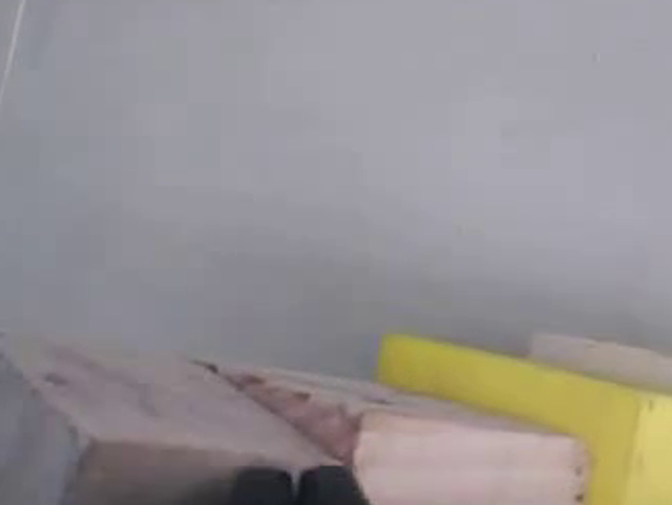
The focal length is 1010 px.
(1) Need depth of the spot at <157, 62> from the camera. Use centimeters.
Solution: 61.2 cm
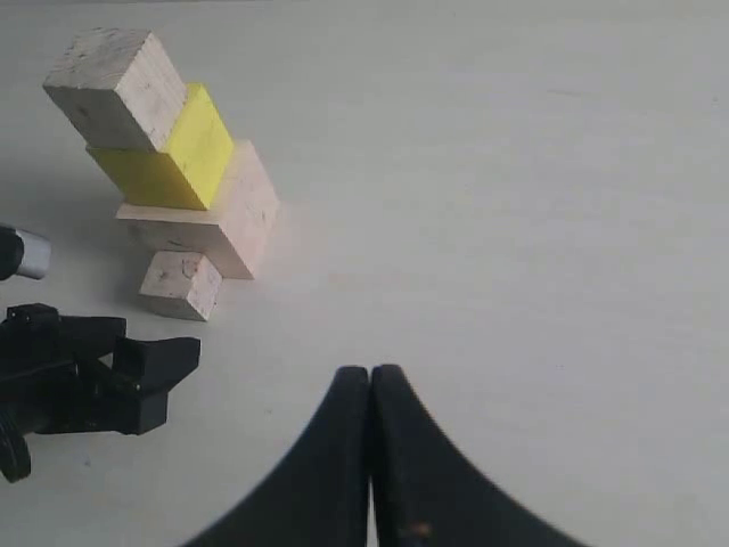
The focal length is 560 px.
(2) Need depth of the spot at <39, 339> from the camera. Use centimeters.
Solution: 30.8 cm
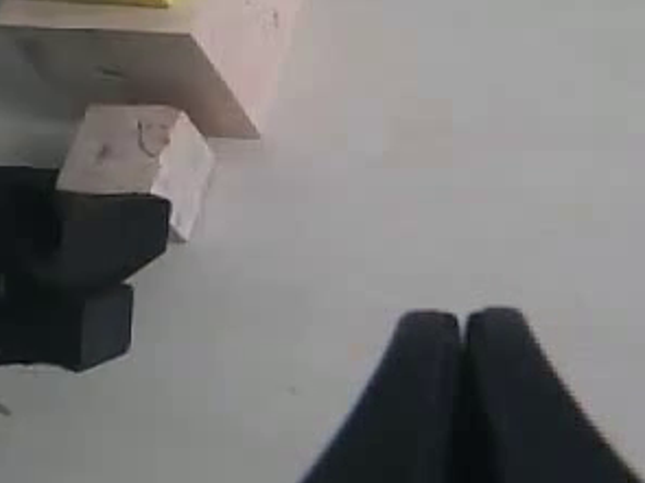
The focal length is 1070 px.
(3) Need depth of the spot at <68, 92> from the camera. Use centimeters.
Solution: 45.4 cm
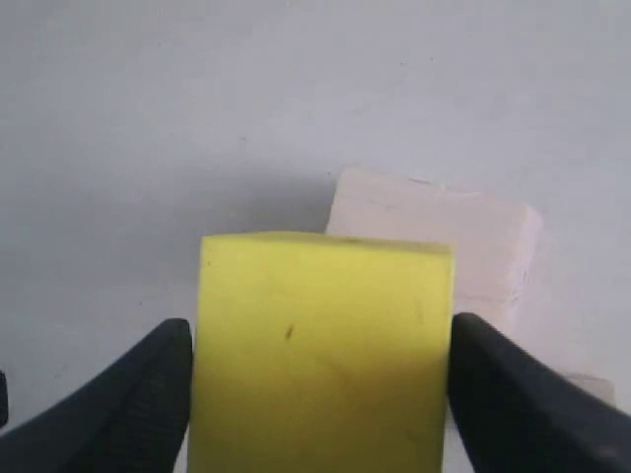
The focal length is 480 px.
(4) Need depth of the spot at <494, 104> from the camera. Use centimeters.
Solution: 26.5 cm
